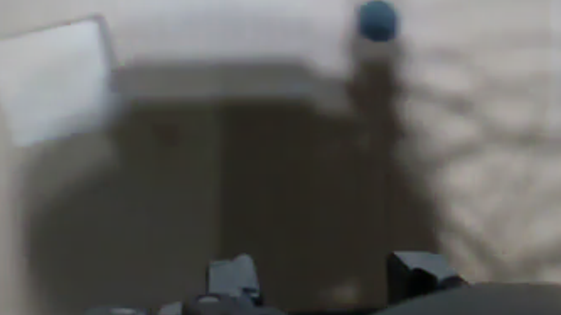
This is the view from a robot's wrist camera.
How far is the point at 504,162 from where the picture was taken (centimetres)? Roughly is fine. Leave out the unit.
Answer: 42
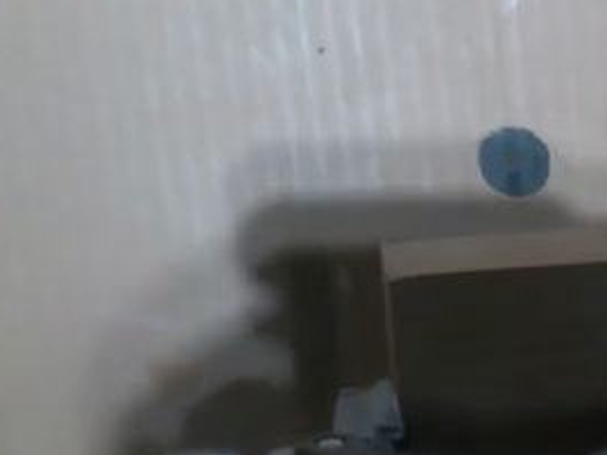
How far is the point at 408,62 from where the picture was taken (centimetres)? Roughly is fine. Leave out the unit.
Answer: 30
